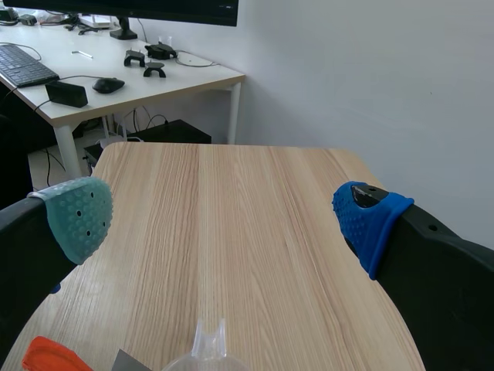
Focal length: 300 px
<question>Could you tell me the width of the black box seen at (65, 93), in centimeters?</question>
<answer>5.5</answer>
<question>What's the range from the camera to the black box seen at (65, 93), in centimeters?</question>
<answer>78.8</answer>
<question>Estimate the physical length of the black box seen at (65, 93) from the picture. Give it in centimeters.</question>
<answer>11.0</answer>
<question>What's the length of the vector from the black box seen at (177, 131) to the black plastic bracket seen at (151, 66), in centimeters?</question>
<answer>32.7</answer>
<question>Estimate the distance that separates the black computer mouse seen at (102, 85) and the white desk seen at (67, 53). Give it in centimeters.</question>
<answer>44.3</answer>
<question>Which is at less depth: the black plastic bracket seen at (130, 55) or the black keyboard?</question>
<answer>black keyboard</answer>
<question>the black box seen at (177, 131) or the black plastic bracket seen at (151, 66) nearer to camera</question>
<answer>black plastic bracket</answer>
